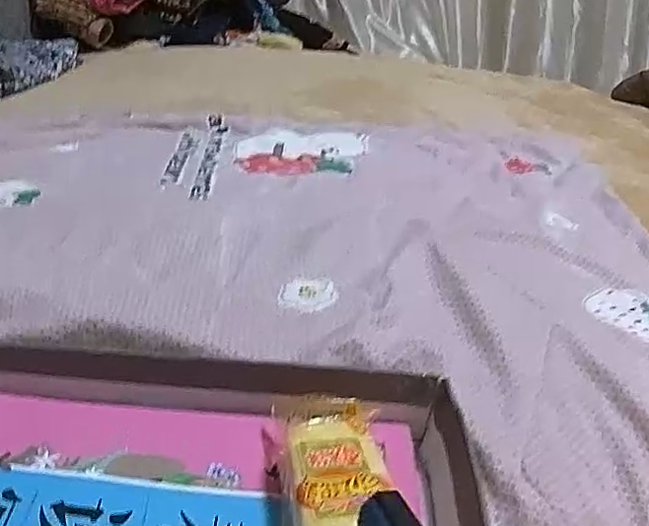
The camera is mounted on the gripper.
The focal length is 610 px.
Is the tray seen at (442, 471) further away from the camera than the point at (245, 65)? No
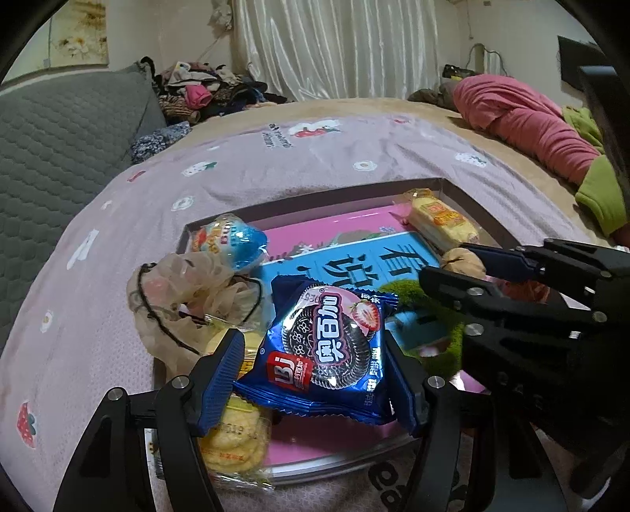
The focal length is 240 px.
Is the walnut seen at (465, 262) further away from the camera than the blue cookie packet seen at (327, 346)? Yes
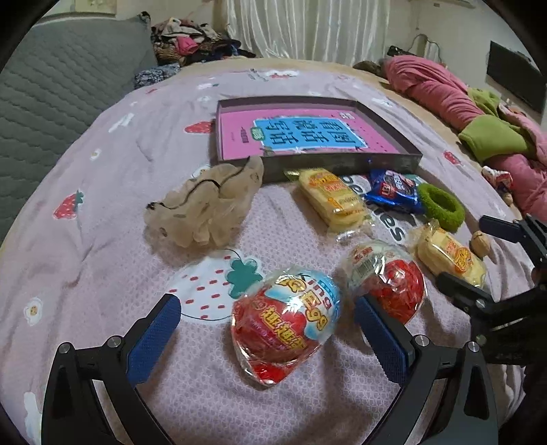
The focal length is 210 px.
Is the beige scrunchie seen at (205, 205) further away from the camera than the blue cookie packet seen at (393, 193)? No
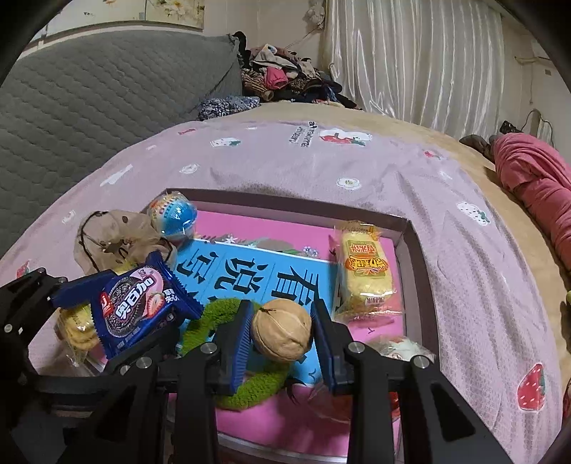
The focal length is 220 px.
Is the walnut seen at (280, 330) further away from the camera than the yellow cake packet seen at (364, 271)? No
